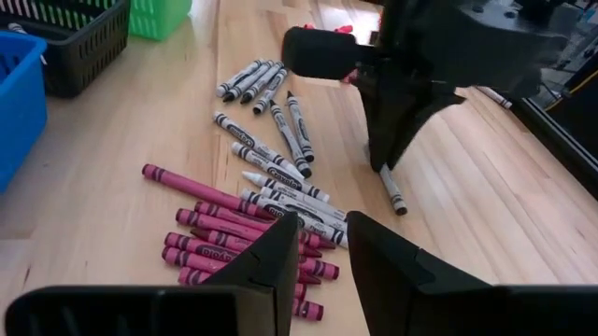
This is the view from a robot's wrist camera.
### Let me know how far beyond point [491, 77] point [121, 112] sits along the viewing direction.
1. 63 mm 2. 214 mm 3. 395 mm 4. 116 mm
1.

### what is distance of the loose grey crayons @ [286, 133] to the camera
1. 254 mm 2. 409 mm
1.

### Which is further into the scene, point [355, 21] or point [528, 41]?
1. point [355, 21] 2. point [528, 41]
1.

### Give me the depth of point [253, 222].
1. 108 mm 2. 189 mm
2.

### Quick check: how far is point [532, 15] from the loose grey crayons @ [286, 133]?
1. 174 mm 2. 577 mm 3. 317 mm
1.

